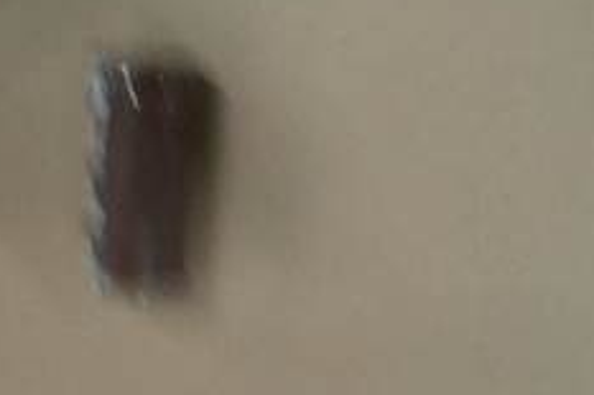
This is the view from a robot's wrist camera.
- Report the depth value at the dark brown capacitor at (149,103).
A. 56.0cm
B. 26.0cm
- B
